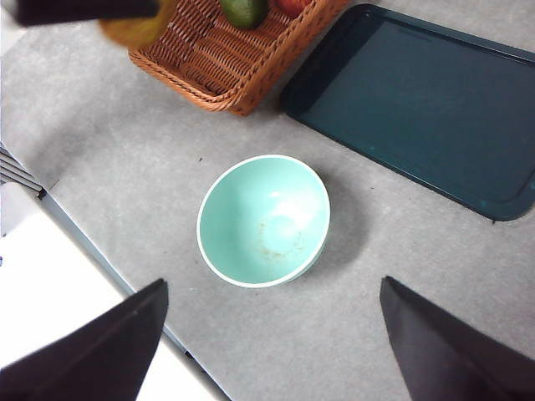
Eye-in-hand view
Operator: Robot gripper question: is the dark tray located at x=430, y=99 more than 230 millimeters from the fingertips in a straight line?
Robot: Yes.
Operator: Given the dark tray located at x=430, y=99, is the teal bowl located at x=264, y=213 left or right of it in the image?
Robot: Left.
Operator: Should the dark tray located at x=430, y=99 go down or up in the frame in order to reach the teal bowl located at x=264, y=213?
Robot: Down.
